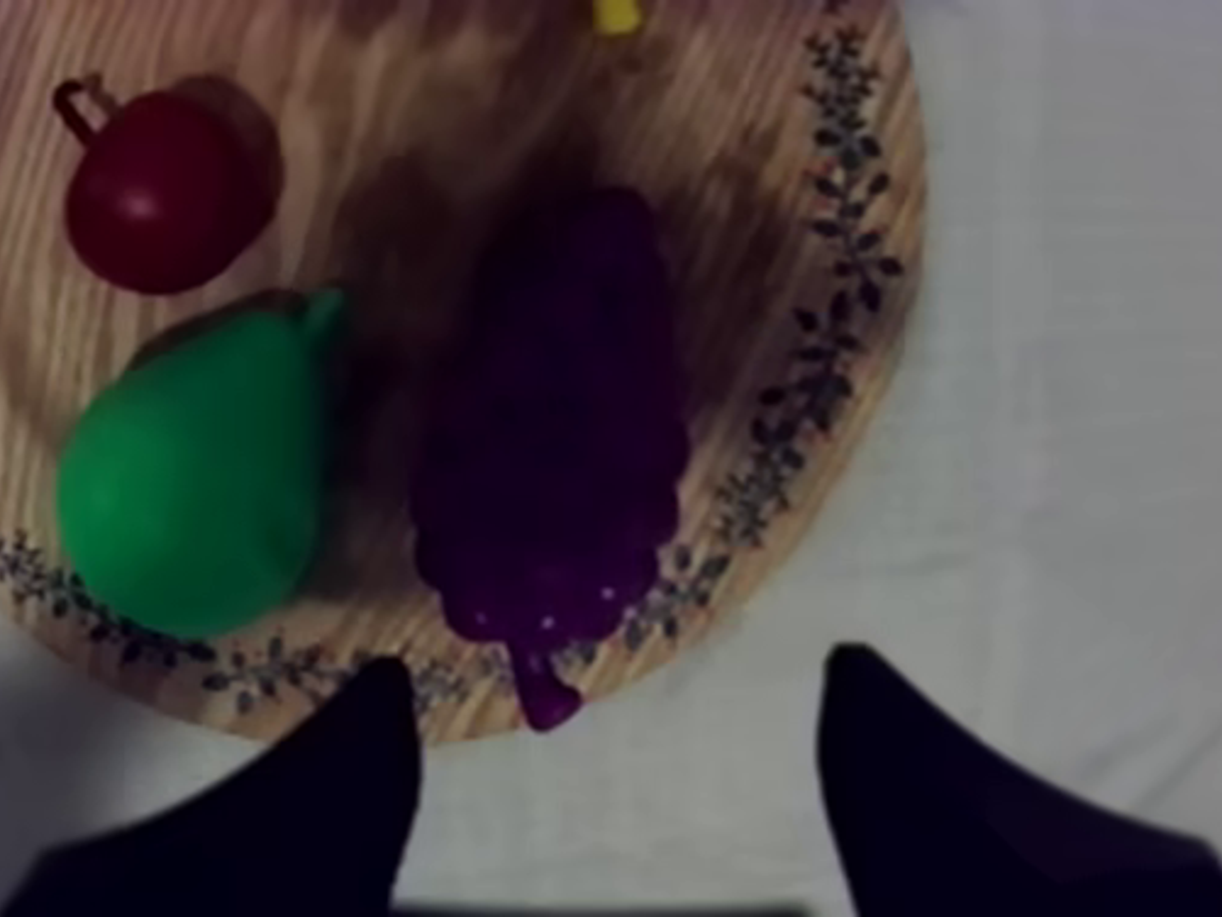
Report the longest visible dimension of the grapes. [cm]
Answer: 11.1 centimeters
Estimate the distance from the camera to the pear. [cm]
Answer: 18.1 centimeters
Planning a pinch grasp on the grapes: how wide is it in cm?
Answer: 5.9 centimeters
